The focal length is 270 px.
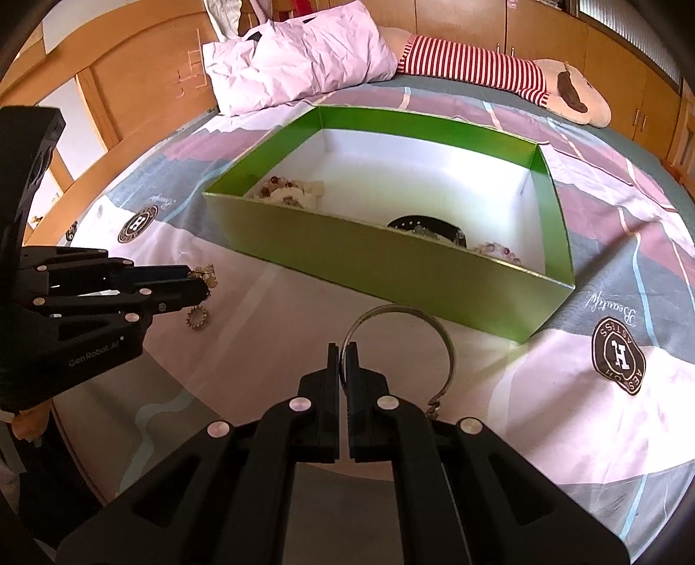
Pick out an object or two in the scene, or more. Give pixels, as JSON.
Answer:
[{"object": "silver bangle", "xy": [447, 343]}, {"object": "small ring", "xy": [198, 318]}]

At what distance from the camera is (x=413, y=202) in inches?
10.48

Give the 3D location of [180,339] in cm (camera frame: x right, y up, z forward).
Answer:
(-14.2, -4.8, 19.8)

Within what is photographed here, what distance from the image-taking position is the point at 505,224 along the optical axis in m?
0.236

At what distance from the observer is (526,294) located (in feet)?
0.421

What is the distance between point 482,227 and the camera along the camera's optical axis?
0.236 m

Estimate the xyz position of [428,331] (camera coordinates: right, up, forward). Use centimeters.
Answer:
(6.1, -3.4, 18.2)

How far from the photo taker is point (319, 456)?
2.53 inches

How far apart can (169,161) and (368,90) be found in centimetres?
51.3

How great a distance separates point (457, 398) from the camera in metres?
0.151

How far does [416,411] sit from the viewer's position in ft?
0.234

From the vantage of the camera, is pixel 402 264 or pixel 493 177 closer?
pixel 402 264

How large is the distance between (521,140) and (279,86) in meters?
0.577

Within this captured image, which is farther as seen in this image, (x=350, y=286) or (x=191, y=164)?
(x=191, y=164)

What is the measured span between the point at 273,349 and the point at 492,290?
15.3 cm

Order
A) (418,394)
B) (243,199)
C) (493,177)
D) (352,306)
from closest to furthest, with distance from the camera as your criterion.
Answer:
(418,394), (243,199), (352,306), (493,177)

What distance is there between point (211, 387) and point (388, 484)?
0.141 m

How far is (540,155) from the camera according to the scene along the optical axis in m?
0.192
